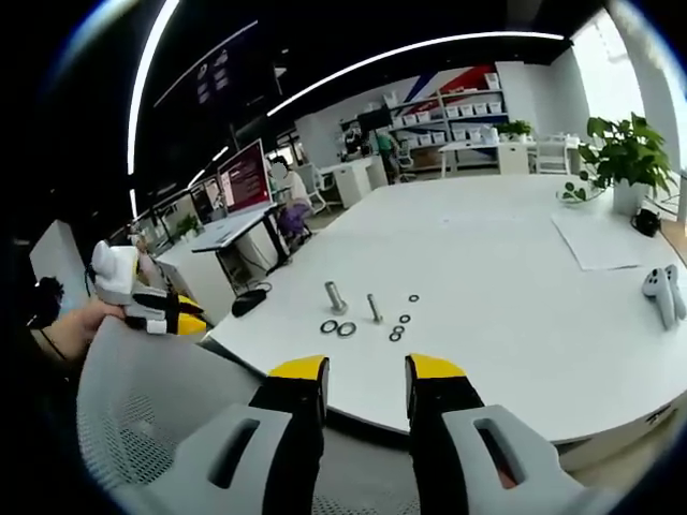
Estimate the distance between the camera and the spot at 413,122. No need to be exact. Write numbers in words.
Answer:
Four hundred eighty-five centimetres.
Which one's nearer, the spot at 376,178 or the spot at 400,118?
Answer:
The spot at 376,178.
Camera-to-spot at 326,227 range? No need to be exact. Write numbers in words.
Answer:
Ninety-three centimetres.
